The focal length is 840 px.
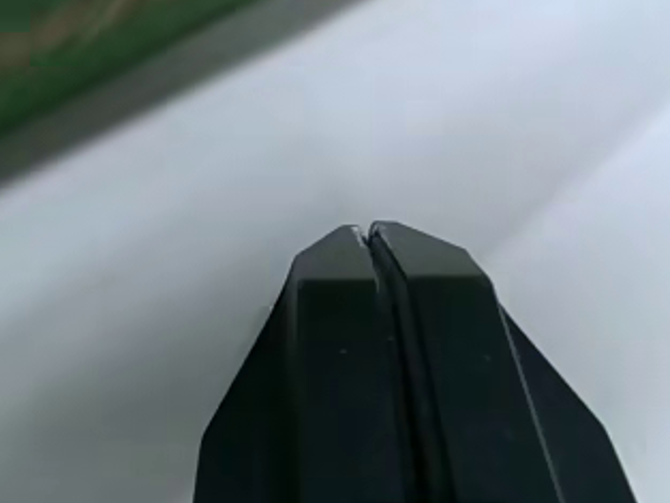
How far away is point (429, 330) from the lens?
0.231 feet

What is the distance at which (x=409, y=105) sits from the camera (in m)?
0.130

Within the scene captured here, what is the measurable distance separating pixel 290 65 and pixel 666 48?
7.4 centimetres

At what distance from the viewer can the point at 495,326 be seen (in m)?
0.072

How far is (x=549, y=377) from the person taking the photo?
71 millimetres

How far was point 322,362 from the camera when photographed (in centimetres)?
6.7

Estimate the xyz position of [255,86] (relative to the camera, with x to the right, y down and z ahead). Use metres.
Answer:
(-0.012, -0.024, 0.121)

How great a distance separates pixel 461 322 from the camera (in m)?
0.072

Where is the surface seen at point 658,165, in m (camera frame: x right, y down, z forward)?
(0.056, -0.015, 0.145)

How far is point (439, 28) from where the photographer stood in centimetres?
13.6

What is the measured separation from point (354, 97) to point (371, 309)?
0.061 metres

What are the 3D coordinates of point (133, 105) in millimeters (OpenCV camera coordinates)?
(-28, -20, 112)

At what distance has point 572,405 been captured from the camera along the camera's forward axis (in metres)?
0.069

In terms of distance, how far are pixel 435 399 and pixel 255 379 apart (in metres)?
0.016

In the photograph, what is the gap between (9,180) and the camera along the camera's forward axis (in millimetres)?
105

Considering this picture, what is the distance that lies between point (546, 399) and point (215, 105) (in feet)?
0.221
